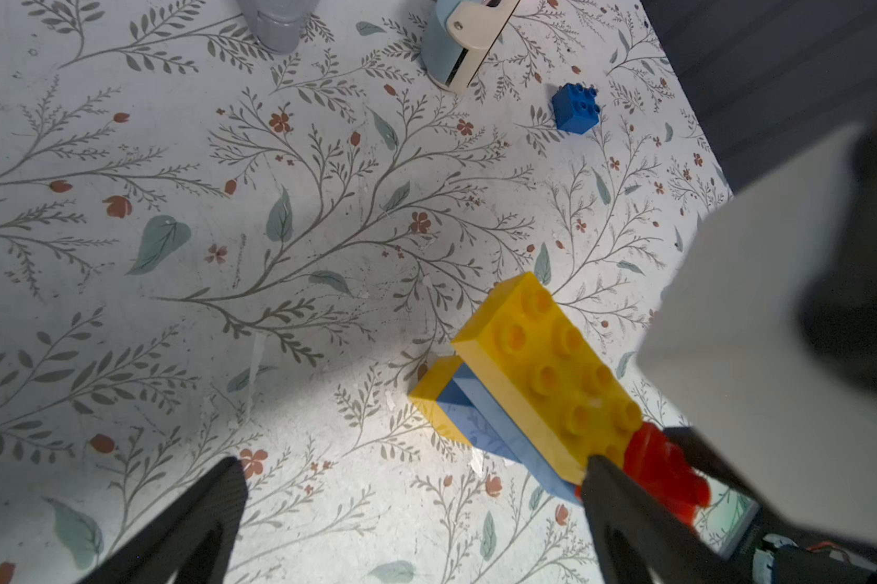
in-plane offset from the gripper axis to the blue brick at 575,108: right by 144 mm and up by 70 mm
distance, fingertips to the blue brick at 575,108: 316 mm
